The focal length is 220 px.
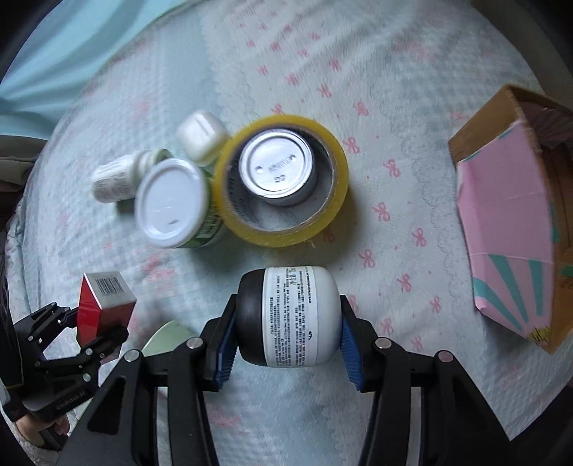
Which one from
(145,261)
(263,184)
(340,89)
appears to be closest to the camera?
(263,184)

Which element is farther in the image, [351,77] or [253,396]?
[253,396]

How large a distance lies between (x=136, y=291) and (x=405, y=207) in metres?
0.287

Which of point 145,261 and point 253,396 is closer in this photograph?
point 253,396

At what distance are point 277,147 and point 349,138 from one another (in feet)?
0.227

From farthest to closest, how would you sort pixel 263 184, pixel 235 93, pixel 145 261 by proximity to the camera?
pixel 145 261, pixel 235 93, pixel 263 184

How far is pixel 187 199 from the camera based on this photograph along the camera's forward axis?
14.2 centimetres

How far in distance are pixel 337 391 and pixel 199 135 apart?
272 mm

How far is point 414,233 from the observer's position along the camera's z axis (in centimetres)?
15.7

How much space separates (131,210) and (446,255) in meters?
0.327

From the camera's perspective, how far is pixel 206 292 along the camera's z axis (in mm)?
191

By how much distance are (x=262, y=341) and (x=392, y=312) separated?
0.122m

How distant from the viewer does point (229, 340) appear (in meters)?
0.084

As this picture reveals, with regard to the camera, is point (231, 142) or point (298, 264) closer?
point (231, 142)

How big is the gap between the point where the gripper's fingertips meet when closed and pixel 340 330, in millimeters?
42

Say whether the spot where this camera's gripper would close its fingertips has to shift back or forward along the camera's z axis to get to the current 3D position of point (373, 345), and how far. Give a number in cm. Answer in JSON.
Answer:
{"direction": "back", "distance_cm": 5.4}

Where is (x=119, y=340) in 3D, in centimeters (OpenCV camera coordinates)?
(-13.9, 7.9, 13.1)

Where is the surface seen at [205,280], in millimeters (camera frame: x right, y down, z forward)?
(-75, 33, 191)

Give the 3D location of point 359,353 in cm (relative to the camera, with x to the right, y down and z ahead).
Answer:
(2.8, 4.1, 7.3)

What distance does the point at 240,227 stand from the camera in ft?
0.492

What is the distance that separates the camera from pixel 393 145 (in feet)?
0.519

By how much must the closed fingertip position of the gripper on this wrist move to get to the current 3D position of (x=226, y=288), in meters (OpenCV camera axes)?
(-0.054, 0.001, 0.058)

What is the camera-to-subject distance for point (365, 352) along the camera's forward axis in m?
0.073

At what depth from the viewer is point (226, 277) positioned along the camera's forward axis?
18.8cm

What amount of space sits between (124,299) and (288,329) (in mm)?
151

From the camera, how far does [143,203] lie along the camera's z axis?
149 millimetres

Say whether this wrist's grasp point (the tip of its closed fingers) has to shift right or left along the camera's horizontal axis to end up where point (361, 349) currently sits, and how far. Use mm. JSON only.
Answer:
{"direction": "right", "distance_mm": 28}
